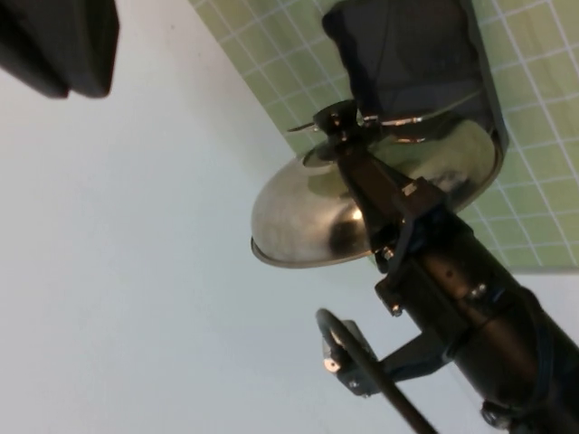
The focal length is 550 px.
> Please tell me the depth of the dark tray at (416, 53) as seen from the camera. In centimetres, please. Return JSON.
{"value_cm": 53.3}
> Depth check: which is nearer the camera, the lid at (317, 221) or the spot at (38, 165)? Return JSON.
{"value": "lid at (317, 221)"}
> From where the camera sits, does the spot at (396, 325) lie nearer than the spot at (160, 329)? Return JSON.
{"value": false}
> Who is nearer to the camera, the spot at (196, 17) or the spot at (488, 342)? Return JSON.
{"value": "spot at (488, 342)"}
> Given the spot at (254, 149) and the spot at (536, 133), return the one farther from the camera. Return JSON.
{"value": "spot at (254, 149)"}
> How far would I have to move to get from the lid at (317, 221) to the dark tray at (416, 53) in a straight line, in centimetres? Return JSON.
{"value_cm": 23.7}
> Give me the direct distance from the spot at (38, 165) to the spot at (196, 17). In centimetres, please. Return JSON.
{"value_cm": 26.9}
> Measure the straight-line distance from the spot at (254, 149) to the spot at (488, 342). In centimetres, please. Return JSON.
{"value_cm": 46.3}
